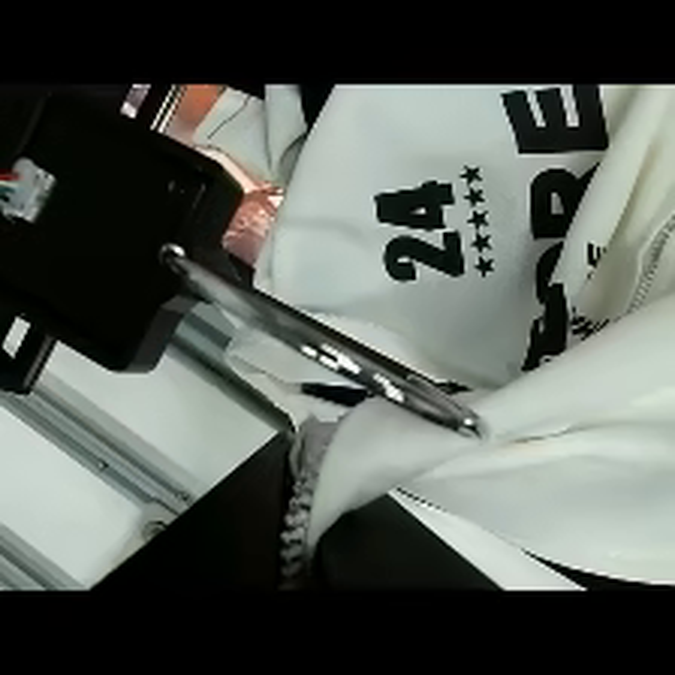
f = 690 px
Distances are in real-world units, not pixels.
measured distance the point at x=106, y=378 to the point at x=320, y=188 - 8.9 in
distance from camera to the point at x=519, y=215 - 11.5 in
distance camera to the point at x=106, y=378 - 18.2 in
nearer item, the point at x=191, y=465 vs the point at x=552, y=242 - the point at x=552, y=242
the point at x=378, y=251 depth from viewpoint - 12.1 in
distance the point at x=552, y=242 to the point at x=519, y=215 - 0.7 in
